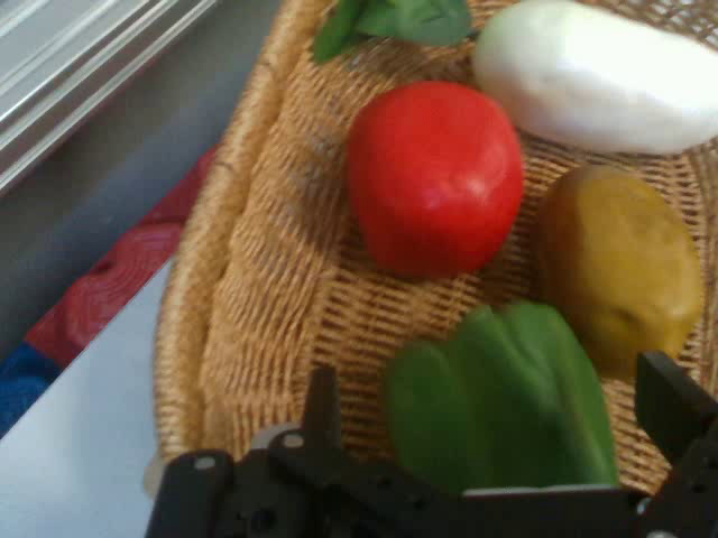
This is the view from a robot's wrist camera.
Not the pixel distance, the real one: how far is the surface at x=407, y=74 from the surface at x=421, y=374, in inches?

6.4 in

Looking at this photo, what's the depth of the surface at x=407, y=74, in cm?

32.8 cm

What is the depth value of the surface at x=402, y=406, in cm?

23.0 cm

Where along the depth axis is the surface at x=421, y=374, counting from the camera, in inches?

9.0 in

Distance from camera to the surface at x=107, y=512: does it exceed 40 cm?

no

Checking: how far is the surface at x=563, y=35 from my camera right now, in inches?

11.4 in

